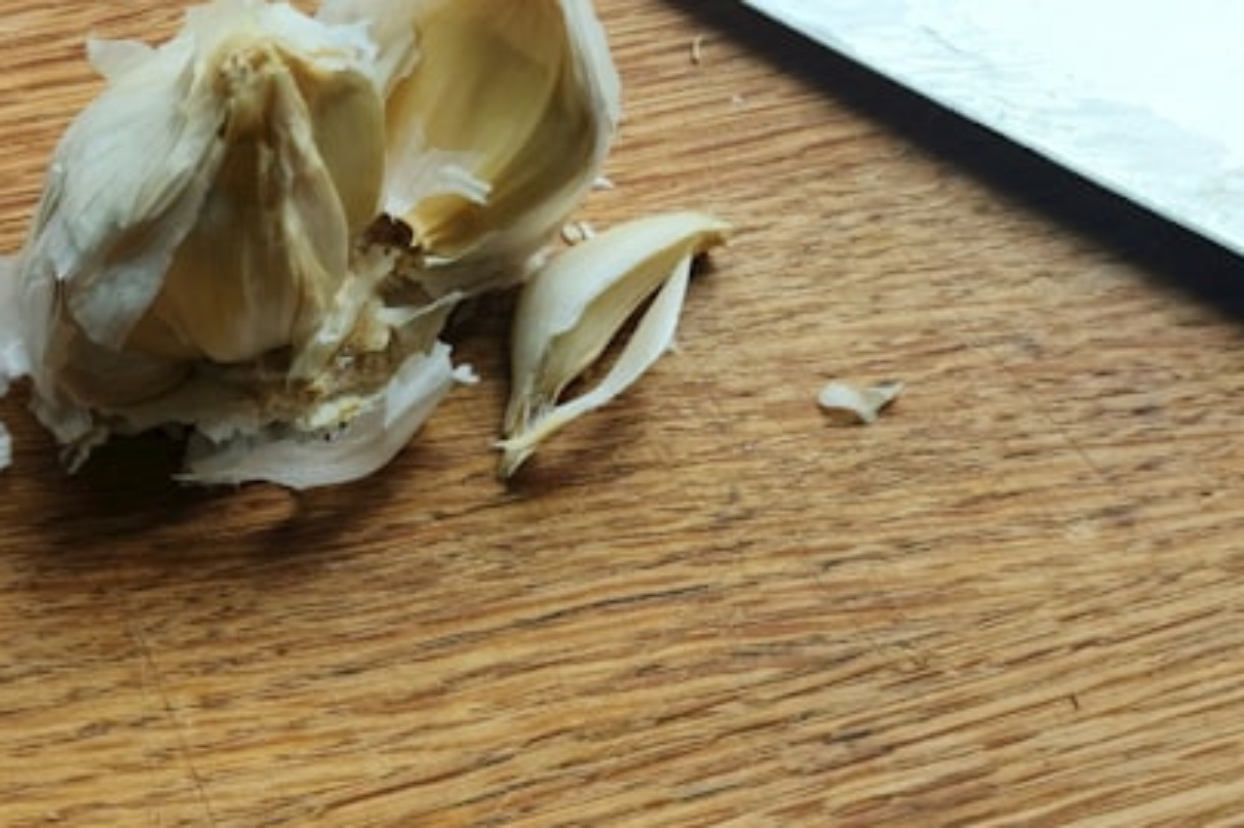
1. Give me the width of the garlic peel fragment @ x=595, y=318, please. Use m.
Roughly 0.013 meters
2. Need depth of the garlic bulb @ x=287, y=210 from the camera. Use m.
Roughly 0.287 meters
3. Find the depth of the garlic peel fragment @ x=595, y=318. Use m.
Roughly 0.307 meters
